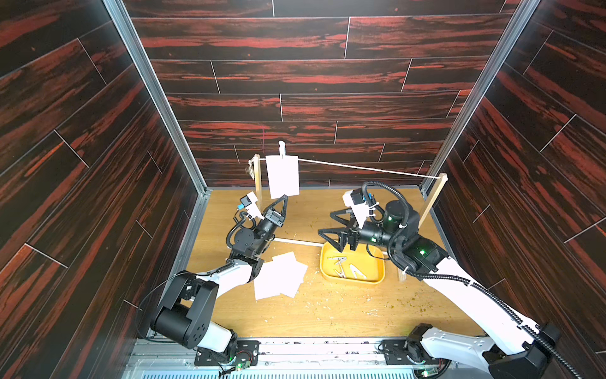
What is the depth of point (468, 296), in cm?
44.2
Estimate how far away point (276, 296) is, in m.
0.868
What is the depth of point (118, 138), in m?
0.699
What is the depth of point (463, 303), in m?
0.454
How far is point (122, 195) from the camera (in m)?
0.713
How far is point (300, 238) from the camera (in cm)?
103.2
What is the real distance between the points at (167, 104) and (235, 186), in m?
0.483
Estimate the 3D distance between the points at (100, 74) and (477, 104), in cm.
124.8
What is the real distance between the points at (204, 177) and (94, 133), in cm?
58.9
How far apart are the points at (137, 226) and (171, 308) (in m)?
0.466
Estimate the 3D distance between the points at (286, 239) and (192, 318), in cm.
59.2
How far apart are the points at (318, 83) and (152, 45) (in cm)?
55.8
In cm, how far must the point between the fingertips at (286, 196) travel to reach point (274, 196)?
4.0
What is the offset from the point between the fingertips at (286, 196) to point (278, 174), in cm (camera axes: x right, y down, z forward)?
-2.1, -6.4, -4.2
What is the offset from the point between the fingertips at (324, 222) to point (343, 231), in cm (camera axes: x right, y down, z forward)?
3.7, 1.6, -9.2
